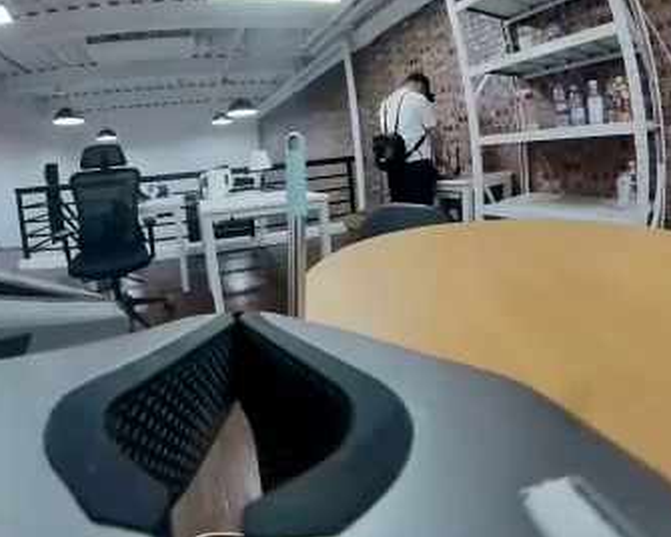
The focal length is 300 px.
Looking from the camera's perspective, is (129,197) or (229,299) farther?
(229,299)

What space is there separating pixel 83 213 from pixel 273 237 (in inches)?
95.64

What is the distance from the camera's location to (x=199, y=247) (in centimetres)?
338.6

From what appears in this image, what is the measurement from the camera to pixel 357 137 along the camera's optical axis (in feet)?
12.324

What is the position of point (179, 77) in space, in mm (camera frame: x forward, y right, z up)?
(3736, -2459, 3048)

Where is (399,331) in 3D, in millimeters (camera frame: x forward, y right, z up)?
(509, 101, -100)

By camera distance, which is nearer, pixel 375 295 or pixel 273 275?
pixel 375 295

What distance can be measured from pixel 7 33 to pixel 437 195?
477.5 centimetres

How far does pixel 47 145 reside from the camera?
11.548 ft

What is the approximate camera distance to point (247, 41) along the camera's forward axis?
3.311 m

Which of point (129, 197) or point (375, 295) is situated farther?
point (129, 197)

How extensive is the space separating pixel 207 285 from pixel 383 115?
6.780ft

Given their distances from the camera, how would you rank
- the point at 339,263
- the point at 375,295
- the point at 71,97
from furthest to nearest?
1. the point at 71,97
2. the point at 339,263
3. the point at 375,295

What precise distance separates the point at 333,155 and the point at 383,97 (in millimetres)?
1487

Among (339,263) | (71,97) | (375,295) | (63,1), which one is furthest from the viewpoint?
(71,97)

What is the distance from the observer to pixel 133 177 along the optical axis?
177.7 cm

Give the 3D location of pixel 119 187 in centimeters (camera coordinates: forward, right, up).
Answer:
(172.7, -152.6, 50.2)

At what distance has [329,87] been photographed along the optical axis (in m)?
4.146

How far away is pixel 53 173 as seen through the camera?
3.017 m

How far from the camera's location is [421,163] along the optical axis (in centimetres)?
213.5

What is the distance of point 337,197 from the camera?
4.442 m

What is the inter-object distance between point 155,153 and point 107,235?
345.9 cm

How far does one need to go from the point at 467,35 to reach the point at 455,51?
0.185 meters
